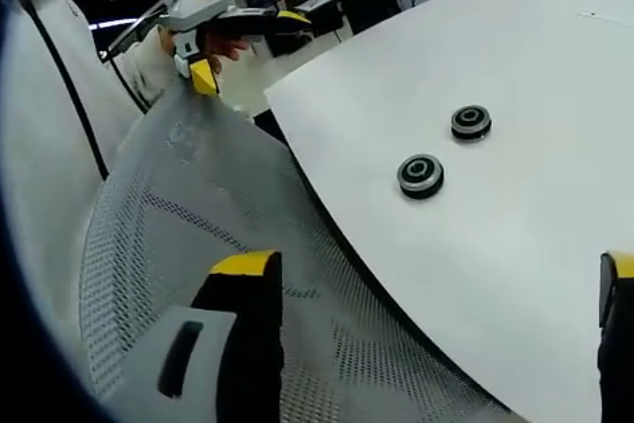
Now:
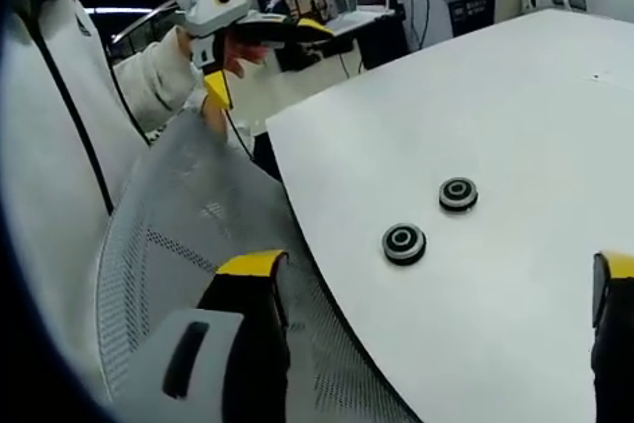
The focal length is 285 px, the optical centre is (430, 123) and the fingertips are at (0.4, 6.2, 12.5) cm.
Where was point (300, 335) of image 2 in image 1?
[315, 301]
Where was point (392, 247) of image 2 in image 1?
[408, 179]
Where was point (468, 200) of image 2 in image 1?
[481, 126]
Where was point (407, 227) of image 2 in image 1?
[423, 158]
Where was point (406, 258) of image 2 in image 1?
[423, 190]
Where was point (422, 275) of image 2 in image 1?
[440, 210]
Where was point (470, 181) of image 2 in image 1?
[482, 108]
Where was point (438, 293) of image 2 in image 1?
[456, 231]
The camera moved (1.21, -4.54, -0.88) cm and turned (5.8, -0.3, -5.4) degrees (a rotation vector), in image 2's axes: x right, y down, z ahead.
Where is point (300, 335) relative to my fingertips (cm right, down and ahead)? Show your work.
In image 1: (315, 301)
Lens distortion: too large to triangulate
Depth ≈ 18.6 cm
Right of the camera ≈ -11.9 cm
Down from the camera ≈ 19.3 cm
From the fingertips = (right, down, depth) - fingertips = (-11.9, 19.3, 18.6) - (0.4, 6.2, 12.5) = (-12.3, 13.1, 6.1) cm
Would closing now pinch that exact spot? no
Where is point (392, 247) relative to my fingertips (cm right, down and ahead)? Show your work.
In image 1: (408, 179)
Lens distortion: too large to triangulate
Depth ≈ 25.6 cm
Right of the camera ≈ -3.7 cm
Down from the camera ≈ 12.0 cm
From the fingertips = (right, down, depth) - fingertips = (-3.7, 12.0, 25.6) - (0.4, 6.2, 12.5) = (-4.1, 5.8, 13.1) cm
Would closing now pinch that exact spot? no
